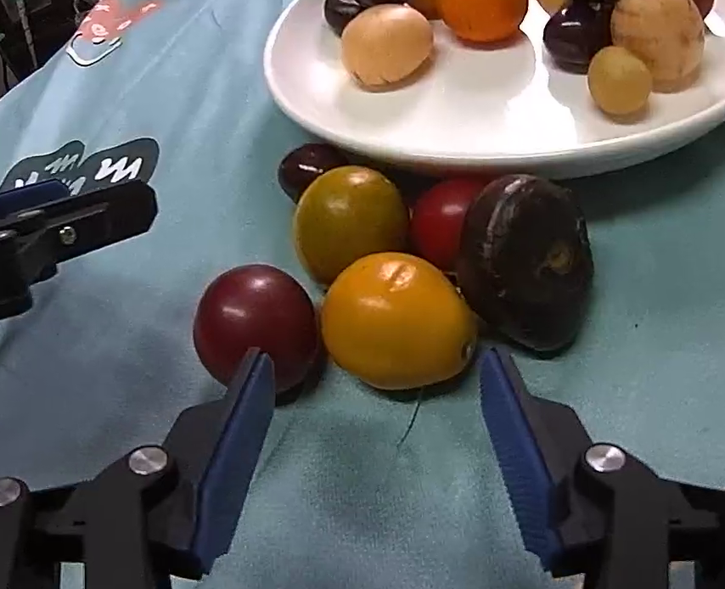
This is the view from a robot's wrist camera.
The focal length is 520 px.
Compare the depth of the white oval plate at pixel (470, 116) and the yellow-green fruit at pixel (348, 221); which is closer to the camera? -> The yellow-green fruit.
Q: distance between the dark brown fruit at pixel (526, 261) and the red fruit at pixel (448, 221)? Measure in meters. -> 0.030 meters.
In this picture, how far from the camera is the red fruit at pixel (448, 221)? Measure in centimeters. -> 15.1 centimeters.
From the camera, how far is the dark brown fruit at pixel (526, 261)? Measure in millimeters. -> 130 millimeters.
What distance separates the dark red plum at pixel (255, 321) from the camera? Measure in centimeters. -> 14.8 centimeters.
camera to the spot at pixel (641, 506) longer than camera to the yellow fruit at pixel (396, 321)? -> No.
